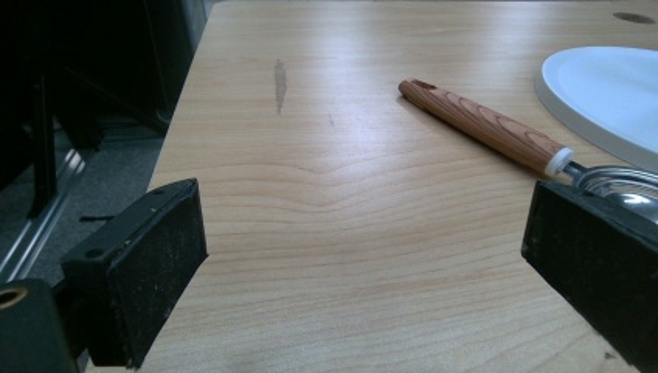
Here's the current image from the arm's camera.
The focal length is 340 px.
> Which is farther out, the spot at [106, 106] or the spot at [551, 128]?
Looks like the spot at [106, 106].
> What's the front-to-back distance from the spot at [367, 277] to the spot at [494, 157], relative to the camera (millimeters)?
Just about 64 mm.
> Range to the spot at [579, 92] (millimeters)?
That's 251 mm.
